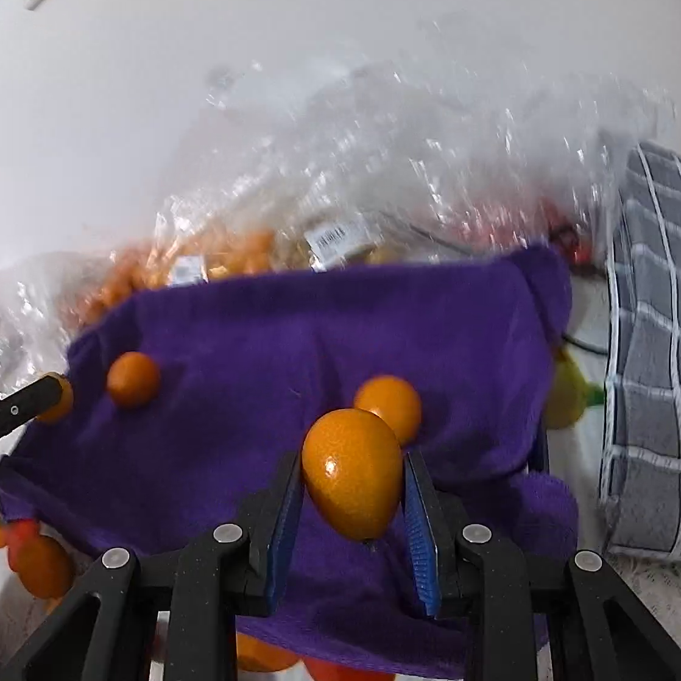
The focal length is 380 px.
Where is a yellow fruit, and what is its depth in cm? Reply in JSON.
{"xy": [349, 454], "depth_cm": 10.5}
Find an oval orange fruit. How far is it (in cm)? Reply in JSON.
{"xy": [133, 374], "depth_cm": 22.7}
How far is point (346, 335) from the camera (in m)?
0.243
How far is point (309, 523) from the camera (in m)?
0.155
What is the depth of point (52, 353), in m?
0.327
